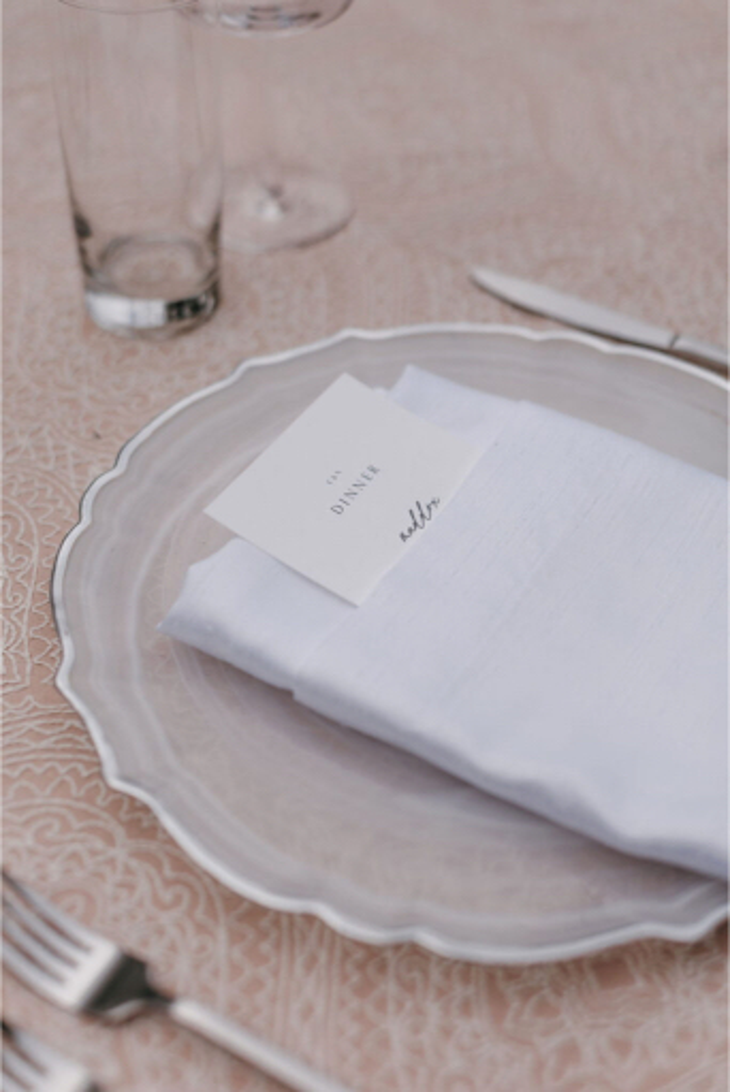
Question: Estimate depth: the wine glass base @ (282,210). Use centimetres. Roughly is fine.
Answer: I'd say 90 cm.

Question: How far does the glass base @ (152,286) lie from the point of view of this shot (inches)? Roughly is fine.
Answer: It's 32 in away.

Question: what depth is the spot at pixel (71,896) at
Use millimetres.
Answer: I'd say 612 mm.

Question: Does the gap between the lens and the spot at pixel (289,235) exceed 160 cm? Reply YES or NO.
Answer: NO

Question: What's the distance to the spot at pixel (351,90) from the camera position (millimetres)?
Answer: Its depth is about 976 mm.

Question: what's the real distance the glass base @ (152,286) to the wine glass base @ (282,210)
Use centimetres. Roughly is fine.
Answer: Roughly 12 cm.

